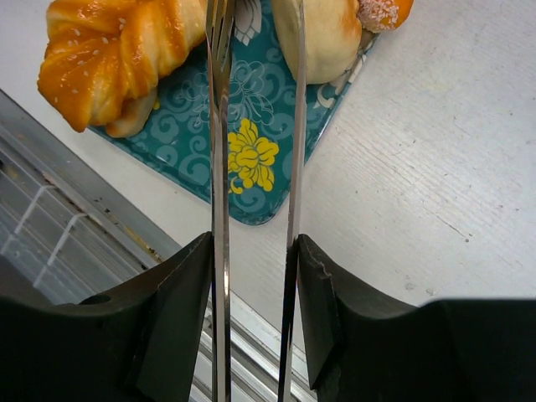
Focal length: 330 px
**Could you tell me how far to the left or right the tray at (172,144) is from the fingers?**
left 82 mm

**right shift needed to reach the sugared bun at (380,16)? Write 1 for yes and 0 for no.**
1

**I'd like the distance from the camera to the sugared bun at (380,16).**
215 mm

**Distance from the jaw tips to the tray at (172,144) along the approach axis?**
149 mm

